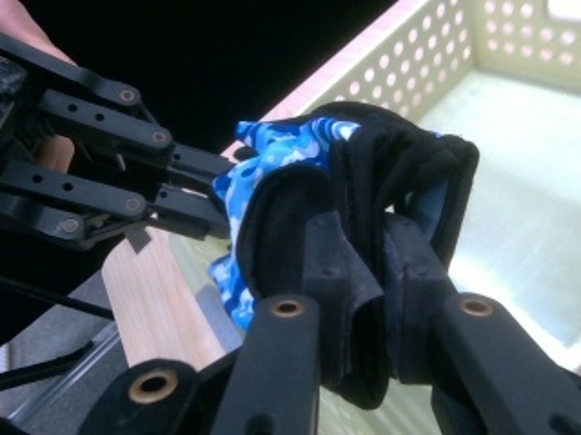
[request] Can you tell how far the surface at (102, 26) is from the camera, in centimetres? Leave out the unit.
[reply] 62.0
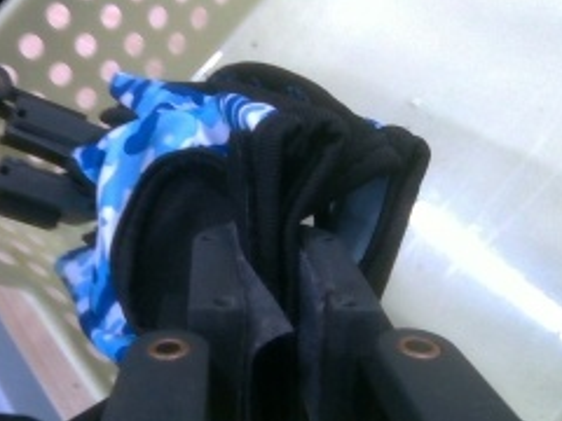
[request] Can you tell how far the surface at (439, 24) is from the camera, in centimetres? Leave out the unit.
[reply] 21.0
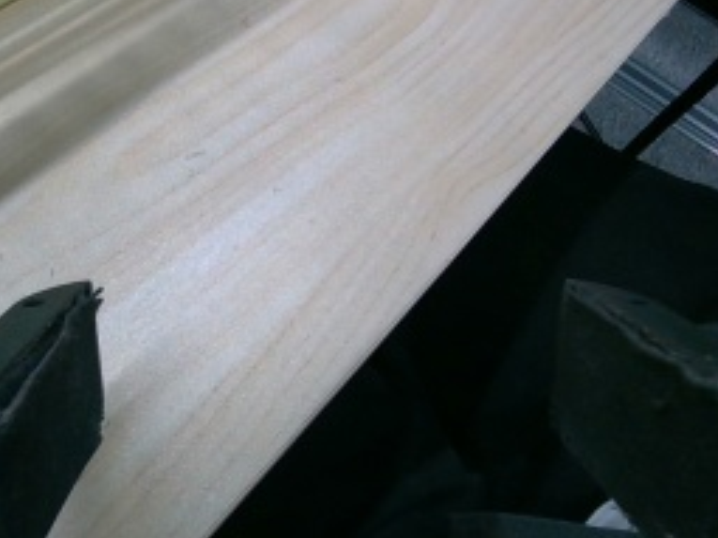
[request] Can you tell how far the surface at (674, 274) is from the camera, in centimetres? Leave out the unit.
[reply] 29.7
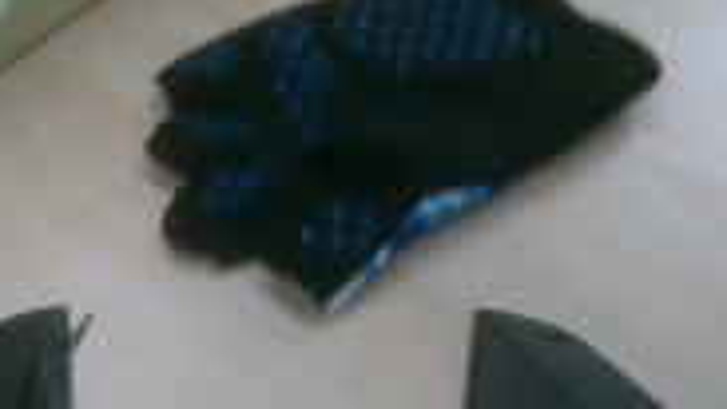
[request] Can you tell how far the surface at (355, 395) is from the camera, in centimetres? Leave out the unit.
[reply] 18.3
